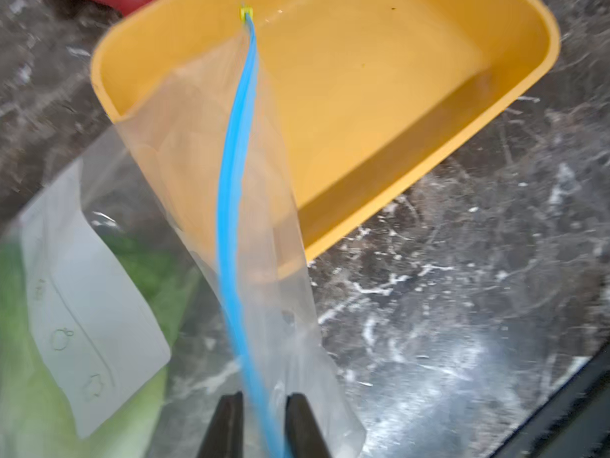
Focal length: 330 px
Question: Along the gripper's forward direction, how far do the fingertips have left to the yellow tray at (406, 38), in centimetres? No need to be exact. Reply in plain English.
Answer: Along the gripper's pointing direction, the yellow tray at (406, 38) lies ahead of the fingertips by 35 cm.

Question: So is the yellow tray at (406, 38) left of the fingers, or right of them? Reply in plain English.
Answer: Relative to my fingers, the yellow tray at (406, 38) is on my right.

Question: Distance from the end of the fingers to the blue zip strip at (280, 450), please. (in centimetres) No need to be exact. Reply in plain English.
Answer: The separation between the fingertips and the blue zip strip at (280, 450) measures 2 cm.

